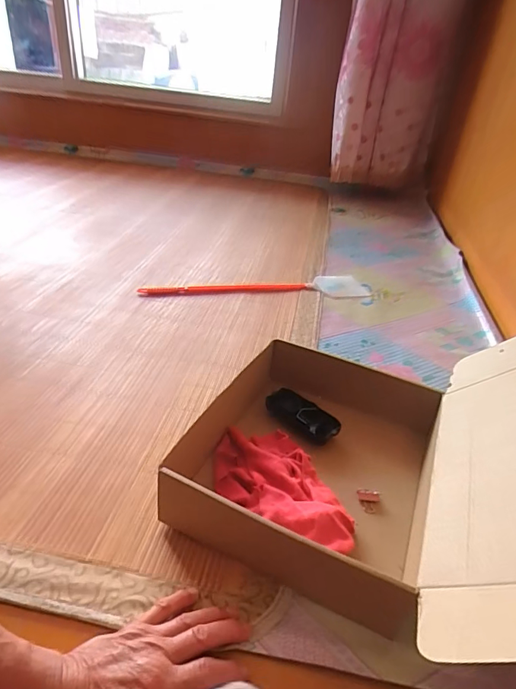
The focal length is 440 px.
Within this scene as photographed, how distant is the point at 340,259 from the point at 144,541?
89.5 centimetres

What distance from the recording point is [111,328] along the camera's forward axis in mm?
808

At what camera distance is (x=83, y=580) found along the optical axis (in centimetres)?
41.4

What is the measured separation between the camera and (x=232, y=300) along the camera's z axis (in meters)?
0.930

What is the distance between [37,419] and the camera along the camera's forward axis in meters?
0.599

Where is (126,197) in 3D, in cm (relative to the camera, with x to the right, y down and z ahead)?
(-45.8, -51.1, 153.1)

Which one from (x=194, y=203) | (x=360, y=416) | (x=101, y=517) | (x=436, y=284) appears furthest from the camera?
(x=194, y=203)

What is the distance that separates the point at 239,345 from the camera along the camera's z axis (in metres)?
0.793

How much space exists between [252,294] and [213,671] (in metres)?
0.732

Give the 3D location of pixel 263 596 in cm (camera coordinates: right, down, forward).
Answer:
(0.5, 23.9, 41.9)

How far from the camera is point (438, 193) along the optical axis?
1.362m

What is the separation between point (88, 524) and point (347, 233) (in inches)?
40.70

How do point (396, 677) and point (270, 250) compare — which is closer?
point (396, 677)

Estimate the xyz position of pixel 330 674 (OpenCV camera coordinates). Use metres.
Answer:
(0.061, 0.275, 0.367)

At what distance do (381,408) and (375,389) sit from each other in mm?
28

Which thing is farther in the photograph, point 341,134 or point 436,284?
point 341,134

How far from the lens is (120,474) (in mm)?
533

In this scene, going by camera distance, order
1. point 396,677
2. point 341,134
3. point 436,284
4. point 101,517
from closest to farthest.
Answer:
point 396,677 → point 101,517 → point 436,284 → point 341,134

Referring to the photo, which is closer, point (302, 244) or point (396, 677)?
point (396, 677)

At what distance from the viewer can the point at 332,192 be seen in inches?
60.12

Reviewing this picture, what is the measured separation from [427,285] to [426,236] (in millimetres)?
303

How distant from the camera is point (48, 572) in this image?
1.360ft

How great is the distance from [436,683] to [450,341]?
0.611 meters
